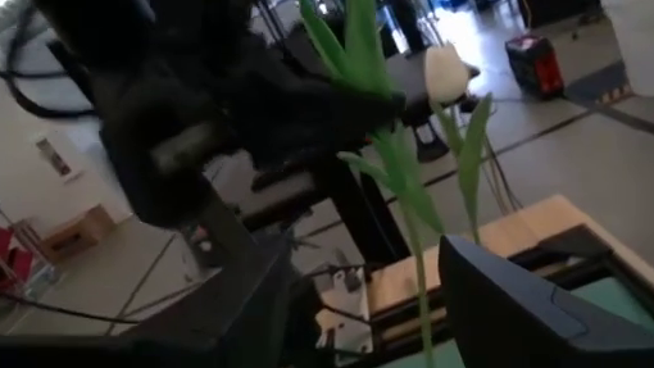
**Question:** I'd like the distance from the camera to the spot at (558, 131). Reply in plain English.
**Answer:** Depth: 8.1 feet.

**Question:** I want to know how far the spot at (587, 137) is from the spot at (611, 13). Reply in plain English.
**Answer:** Around 2.3 feet, point to point.

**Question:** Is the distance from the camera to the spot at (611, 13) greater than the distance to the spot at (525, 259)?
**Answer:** Yes.

